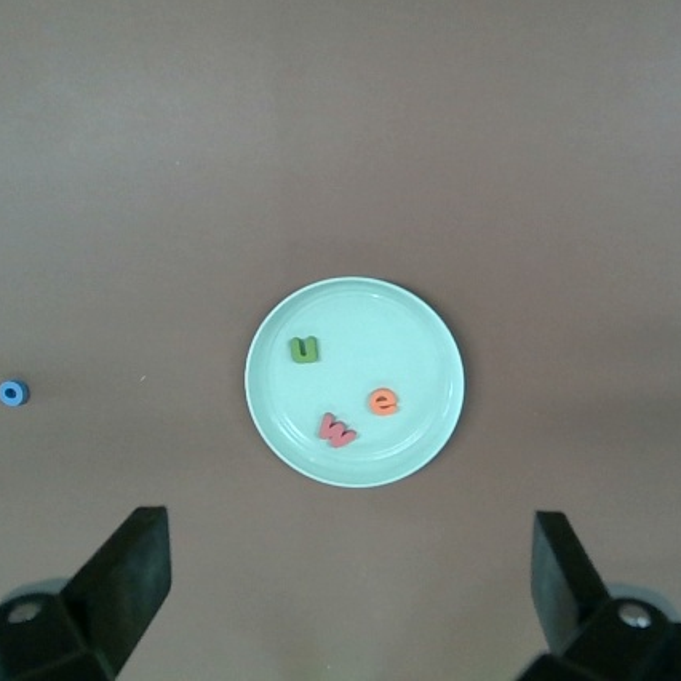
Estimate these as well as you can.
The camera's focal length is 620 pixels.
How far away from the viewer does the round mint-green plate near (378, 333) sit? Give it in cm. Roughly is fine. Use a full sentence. From the viewpoint of this photo, the round mint-green plate near (378, 333) is 57cm away.
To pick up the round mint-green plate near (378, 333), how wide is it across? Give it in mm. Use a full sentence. Edge to edge, the round mint-green plate near (378, 333) spans 198mm.
